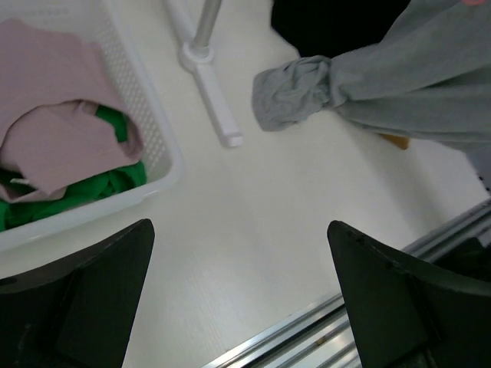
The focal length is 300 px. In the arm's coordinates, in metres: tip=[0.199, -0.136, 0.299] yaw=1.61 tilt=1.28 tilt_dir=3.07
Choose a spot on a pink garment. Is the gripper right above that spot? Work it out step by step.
Pink garment: at (55, 83)
Spot straight below the gripper: (173, 278)
Offset right in the picture ~ -0.167 m
Offset up in the picture ~ 0.203 m
Picture right, in the arm's axes = (cos(yaw), sin(yaw)) = (cos(1.61), sin(1.61)) = (-0.039, 0.999)
Picture up, in the arm's axes = (-sin(yaw), cos(yaw)) = (-0.999, -0.039)
Move = offset right * picture right + offset up * picture up = -0.167 * (-0.039, 0.999) + 0.203 * (-0.999, -0.039) = (-0.196, -0.175) m
New position = tip + move = (0.199, -0.136) + (-0.196, -0.175) = (0.003, -0.311) m
Distance to move = sqrt((-0.196)**2 + (-0.175)**2) = 0.263 m
Lined up (within 0.02 m)? 0.263 >= 0.02, so no
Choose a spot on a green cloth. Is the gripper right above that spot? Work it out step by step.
Green cloth: at (103, 185)
Spot straight below the gripper: (173, 278)
Offset right in the picture ~ -0.100 m
Offset up in the picture ~ 0.100 m
Picture right, in the arm's axes = (cos(yaw), sin(yaw)) = (cos(1.61), sin(1.61)) = (-0.039, 0.999)
Picture up, in the arm's axes = (-sin(yaw), cos(yaw)) = (-0.999, -0.039)
Move = offset right * picture right + offset up * picture up = -0.100 * (-0.039, 0.999) + 0.100 * (-0.999, -0.039) = (-0.096, -0.104) m
New position = tip + move = (0.199, -0.136) + (-0.096, -0.104) = (0.103, -0.240) m
Distance to move = sqrt((-0.096)**2 + (-0.104)**2) = 0.142 m
Lined up (within 0.02 m)? 0.142 >= 0.02, so no
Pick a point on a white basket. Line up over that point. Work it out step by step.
White basket: at (94, 19)
Spot straight below the gripper: (173, 278)
Offset right in the picture ~ -0.154 m
Offset up in the picture ~ 0.341 m
Picture right, in the arm's axes = (cos(yaw), sin(yaw)) = (cos(1.61), sin(1.61)) = (-0.039, 0.999)
Picture up, in the arm's axes = (-sin(yaw), cos(yaw)) = (-0.999, -0.039)
Move = offset right * picture right + offset up * picture up = -0.154 * (-0.039, 0.999) + 0.341 * (-0.999, -0.039) = (-0.335, -0.167) m
New position = tip + move = (0.199, -0.136) + (-0.335, -0.167) = (-0.136, -0.303) m
Distance to move = sqrt((-0.335)**2 + (-0.167)**2) = 0.374 m
Lined up before moving (within 0.02 m)? 0.374 >= 0.02, so no
